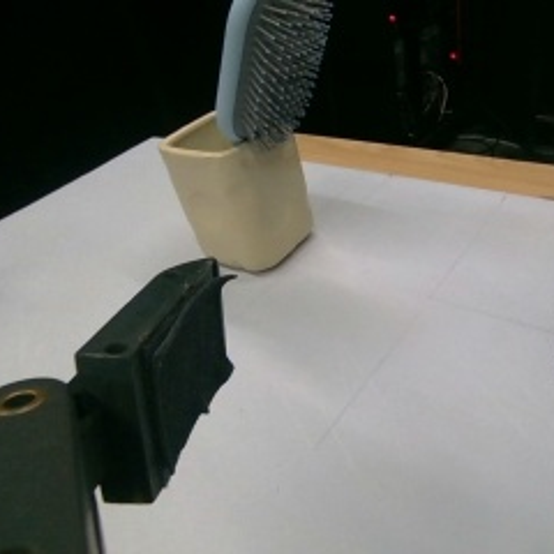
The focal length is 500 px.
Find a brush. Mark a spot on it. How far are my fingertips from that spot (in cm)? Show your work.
Where the fingertips would meet: pixel (391, 306), depth ≈ 11.2 cm
Brush: pixel (275, 31), depth ≈ 28.7 cm
Forward = object depth - fingertip depth = 28.7 - 11.2 = 17.5 cm
Right of the fingertips ≈ -5.3 cm
Down from the fingertips ≈ -14.8 cm
Straight-line distance = √(forward² + right² + down²) = √(17.5² + (-5.3)² + (-14.8)²) = 23.5 cm
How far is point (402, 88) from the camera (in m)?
1.802
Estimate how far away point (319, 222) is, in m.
0.453
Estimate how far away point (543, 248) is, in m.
0.372
